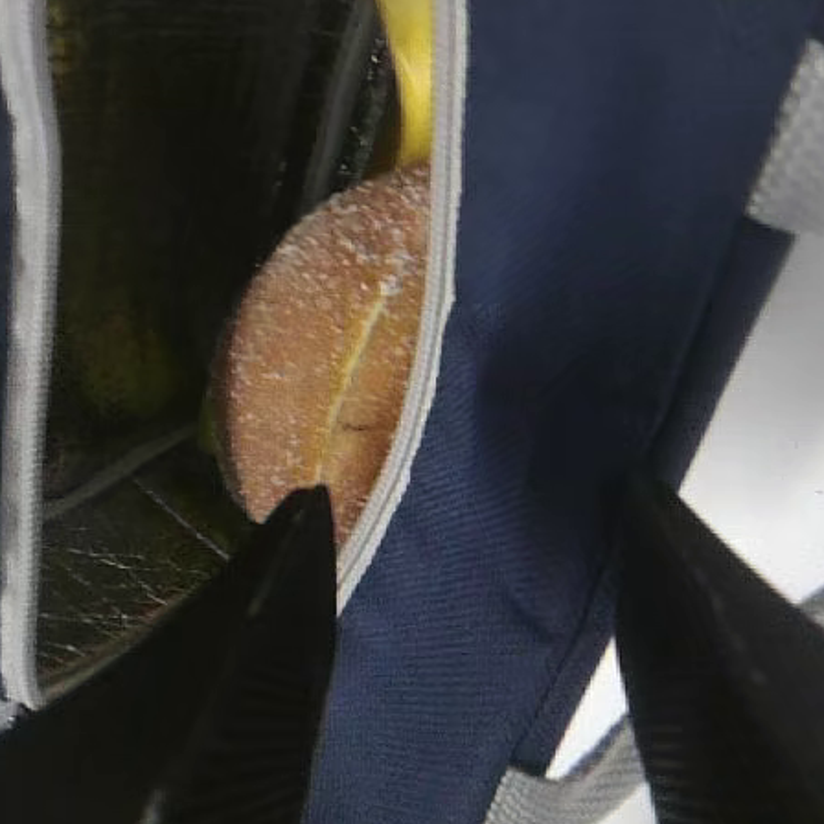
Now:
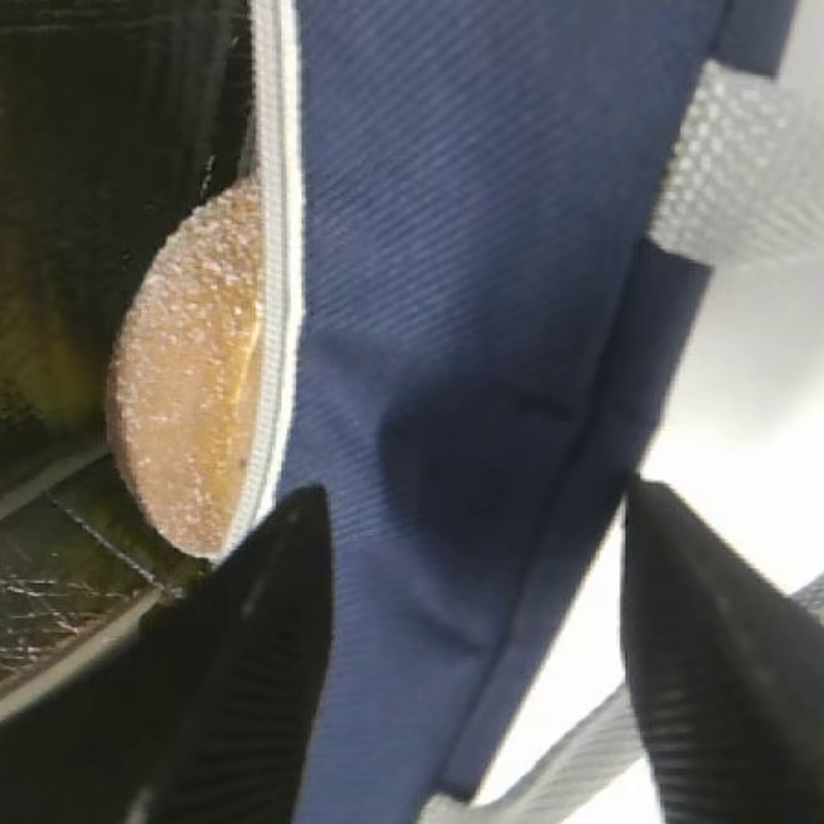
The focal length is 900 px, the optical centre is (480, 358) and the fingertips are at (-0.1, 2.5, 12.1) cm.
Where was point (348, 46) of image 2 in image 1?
[505, 43]
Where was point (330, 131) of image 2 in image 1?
[485, 124]
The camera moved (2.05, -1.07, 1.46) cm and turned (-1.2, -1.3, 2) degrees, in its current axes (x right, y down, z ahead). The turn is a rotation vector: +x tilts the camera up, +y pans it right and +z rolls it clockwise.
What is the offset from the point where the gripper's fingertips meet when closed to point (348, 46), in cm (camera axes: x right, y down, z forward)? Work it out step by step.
Match in image 1: (505, 43)
Lens distortion: small
Without the rotation = (505, 43) rotated by (1.2, 1.3, -2) degrees = (514, 20)
Disparity in x = 514 - 348 = 166 px
Pixels from centre = 514 - 480 = 34 px
Depth = (focal length * move right - pixels from centre * move ahead) / disparity = (900 * 2.05 - 34 * 1.46) / 166 = (1845 - 49.64) / 166 = 1795.36 / 166 = 10.8 cm
Right of the camera = (x - centre x) * depth / focal length = (348 - 480) * 10.8 / 900 = -1.6 cm
Down from the camera = (y - centre y) * depth / focal length = (46 - 358) * 10.8 / 900 = -3.7 cm
Offset = (right, down, depth) - fingertips = (-1.6, -3.7, 10.8) - (-0.1, 2.5, 12.1) = (-1.5, -6.2, -1.3) cm
Would the fingertips close on that exact spot? no
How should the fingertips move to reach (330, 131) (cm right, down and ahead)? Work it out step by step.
Match in image 1: (485, 124)
Lens distortion: small
Without the rotation = (485, 124) rotated by (1.2, 1.3, -2) degrees = (497, 103)
Disparity in x = 497 - 330 = 167 px
Pixels from centre = 497 - 480 = 17 px
Depth = (focal length * move right - pixels from centre * move ahead) / disparity = (900 * 2.05 - 17 * 1.46) / 167 = (1845 - 24.82) / 167 = 1820.18 / 167 = 10.9 cm
Right of the camera = (x - centre x) * depth / focal length = (330 - 480) * 10.9 / 900 = -1.8 cm
Down from the camera = (y - centre y) * depth / focal length = (131 - 358) * 10.9 / 900 = -2.7 cm
Offset = (right, down, depth) - fingertips = (-1.8, -2.7, 10.9) - (-0.1, 2.5, 12.1) = (-1.7, -5.2, -1.2) cm
Would the fingertips close on that exact spot? no
